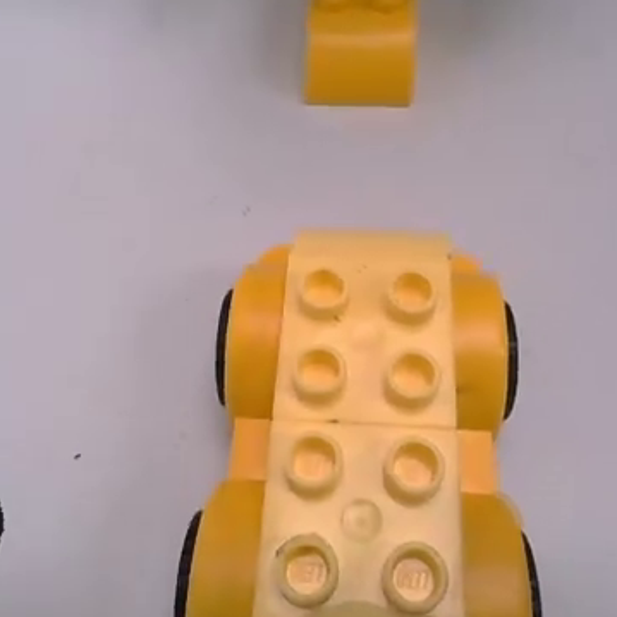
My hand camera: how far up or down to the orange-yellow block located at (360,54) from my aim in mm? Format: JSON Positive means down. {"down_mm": -40}
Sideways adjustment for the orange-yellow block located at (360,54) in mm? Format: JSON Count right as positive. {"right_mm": 12}
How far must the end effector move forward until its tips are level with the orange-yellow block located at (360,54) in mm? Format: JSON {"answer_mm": 131}
